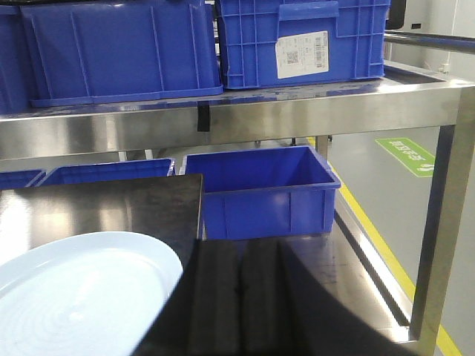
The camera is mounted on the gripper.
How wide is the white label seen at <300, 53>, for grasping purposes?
Approximately 0.096 m.
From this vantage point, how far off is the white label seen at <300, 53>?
Approximately 0.698 m.
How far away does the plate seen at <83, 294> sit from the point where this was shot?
Approximately 0.318 m.
